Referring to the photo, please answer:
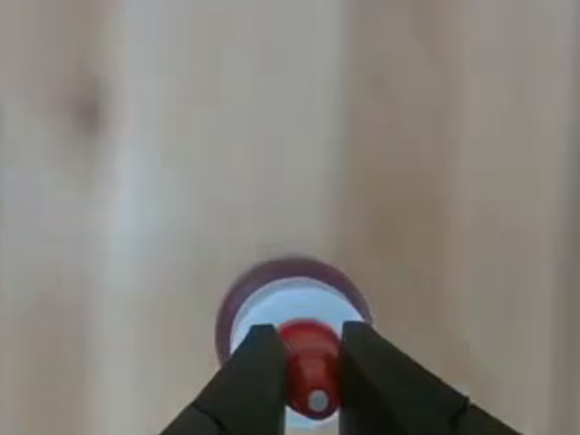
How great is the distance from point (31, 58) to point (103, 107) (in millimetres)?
33

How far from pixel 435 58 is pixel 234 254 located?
10.8cm

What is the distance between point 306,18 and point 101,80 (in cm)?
8.2

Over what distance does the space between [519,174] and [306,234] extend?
0.283 feet

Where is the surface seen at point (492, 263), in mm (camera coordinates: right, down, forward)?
(79, 18, 249)

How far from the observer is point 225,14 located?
0.242 m

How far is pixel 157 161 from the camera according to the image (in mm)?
241

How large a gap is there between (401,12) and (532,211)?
93 millimetres

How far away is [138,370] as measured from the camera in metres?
0.240

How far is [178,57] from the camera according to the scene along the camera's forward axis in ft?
0.792

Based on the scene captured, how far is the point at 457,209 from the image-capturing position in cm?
24.8

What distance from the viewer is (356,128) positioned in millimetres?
246

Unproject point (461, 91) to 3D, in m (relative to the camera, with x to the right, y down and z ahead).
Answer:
(0.066, -0.048, 0.248)

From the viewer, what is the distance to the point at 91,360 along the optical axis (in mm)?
238

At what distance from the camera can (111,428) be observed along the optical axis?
23.9 cm

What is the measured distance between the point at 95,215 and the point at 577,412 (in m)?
0.206

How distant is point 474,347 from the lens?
24.9 cm

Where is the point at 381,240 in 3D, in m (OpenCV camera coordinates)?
(0.035, 0.009, 0.246)
